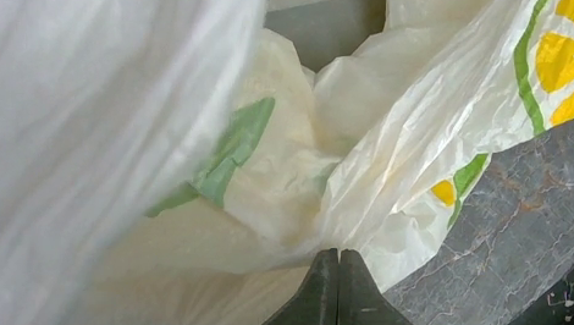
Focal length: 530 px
39 centimetres — is the surface at 547,219 closer than that to the camera? yes
Distance of the surface at 95,231 from the lens? Roughly is fine. Write numbers in words. eighteen centimetres
depth from camera for the surface at 462,274
Roughly is fine. Write numbers in words. twenty-three centimetres
Tell me how far into the scene the surface at 128,273 sits, measured from the camera. Roughly is fine. Write numbers in words. eighteen centimetres
